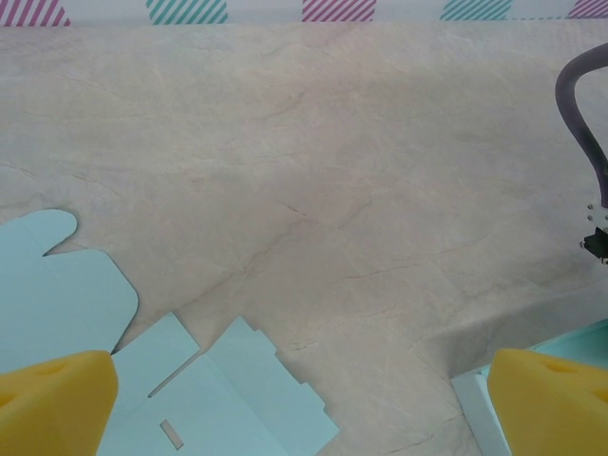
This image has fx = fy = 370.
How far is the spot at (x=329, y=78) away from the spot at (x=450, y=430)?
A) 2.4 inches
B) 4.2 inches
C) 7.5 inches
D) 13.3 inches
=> D
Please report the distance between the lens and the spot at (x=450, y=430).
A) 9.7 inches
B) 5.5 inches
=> A
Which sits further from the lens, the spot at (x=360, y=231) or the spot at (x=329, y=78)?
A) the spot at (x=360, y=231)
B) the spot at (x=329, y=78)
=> B
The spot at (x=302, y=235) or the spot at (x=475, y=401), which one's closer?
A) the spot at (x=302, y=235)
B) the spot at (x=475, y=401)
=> B
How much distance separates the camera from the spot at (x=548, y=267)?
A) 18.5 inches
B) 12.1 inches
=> B
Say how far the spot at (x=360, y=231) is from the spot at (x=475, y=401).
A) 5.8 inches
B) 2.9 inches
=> A
